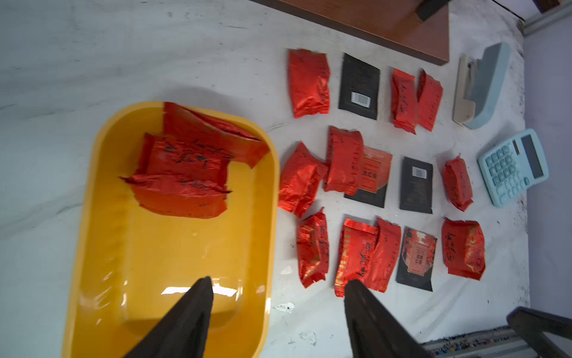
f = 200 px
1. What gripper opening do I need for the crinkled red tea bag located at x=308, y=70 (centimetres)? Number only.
5.5
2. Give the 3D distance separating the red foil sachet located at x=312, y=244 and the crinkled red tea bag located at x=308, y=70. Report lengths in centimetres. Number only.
22.2
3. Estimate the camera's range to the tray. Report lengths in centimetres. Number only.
22.7
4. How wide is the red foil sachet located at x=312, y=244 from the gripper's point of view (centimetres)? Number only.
4.3
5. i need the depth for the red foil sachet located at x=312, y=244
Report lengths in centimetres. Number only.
26.5
